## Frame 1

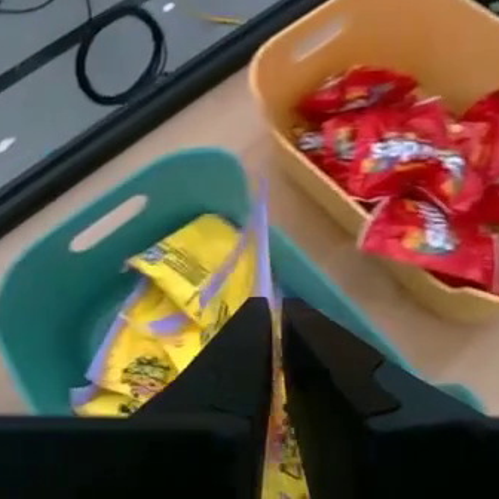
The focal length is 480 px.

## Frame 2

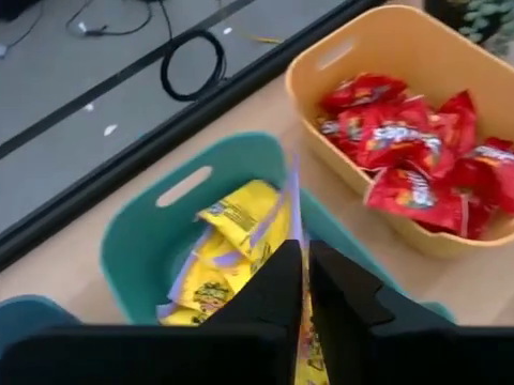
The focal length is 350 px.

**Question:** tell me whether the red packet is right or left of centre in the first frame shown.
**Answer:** Right

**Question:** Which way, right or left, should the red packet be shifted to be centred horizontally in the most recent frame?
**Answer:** Left

